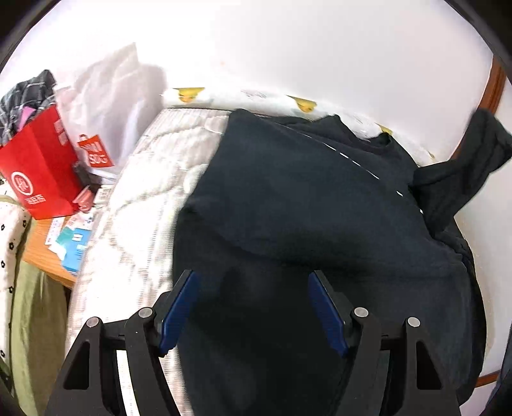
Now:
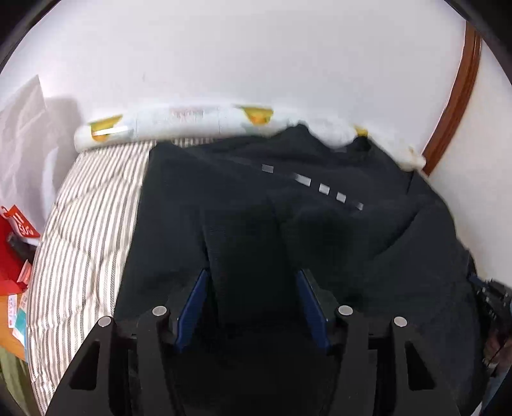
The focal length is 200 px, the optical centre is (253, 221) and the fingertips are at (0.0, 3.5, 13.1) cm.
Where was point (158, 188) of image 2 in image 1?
[234, 138]
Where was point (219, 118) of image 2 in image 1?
[276, 102]
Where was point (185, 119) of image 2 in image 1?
[252, 99]
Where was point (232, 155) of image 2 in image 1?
[290, 127]
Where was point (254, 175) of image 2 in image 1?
[310, 142]
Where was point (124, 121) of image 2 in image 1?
[206, 91]
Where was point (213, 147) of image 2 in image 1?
[275, 120]
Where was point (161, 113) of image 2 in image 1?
[234, 91]
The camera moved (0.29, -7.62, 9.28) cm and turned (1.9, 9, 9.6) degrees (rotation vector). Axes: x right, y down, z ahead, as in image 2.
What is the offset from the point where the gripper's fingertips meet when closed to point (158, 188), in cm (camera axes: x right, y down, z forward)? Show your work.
Match in image 1: (234, 138)
Lens distortion: too large to triangulate
Depth ≈ 15.6 cm
Right of the camera ≈ -8.2 cm
Down from the camera ≈ -2.9 cm
Offset = (right, down, depth) - fingertips = (-8.2, -2.9, 15.6) - (0.0, 3.5, 13.1) = (-8.2, -6.4, 2.5) cm
Between the fingers? no
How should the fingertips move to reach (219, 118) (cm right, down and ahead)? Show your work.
Match in image 1: (276, 102)
Lens distortion: too large to triangulate
Depth ≈ 25.7 cm
Right of the camera ≈ -5.0 cm
Down from the camera ≈ -14.9 cm
Offset = (right, down, depth) - fingertips = (-5.0, -14.9, 25.7) - (0.0, 3.5, 13.1) = (-5.0, -18.4, 12.6) cm
Between the fingers? no
